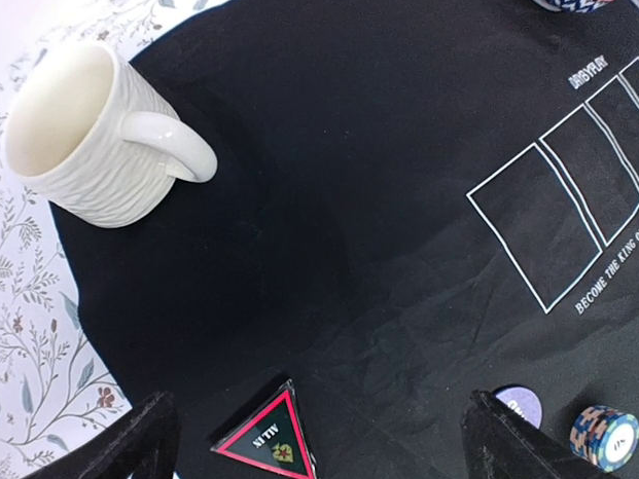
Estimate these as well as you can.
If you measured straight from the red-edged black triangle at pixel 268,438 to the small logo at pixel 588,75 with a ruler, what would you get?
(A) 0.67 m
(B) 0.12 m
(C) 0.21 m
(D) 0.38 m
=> D
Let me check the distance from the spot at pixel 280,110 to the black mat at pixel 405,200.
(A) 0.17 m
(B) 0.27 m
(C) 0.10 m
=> C
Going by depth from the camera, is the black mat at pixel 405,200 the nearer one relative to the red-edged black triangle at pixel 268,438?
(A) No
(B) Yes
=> A
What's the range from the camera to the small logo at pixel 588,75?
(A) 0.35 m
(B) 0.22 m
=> B
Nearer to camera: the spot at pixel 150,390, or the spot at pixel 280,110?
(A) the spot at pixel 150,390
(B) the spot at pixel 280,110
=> A
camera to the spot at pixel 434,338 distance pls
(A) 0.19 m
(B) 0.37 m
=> A
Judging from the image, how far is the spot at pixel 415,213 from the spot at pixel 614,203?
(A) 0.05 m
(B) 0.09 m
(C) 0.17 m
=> C
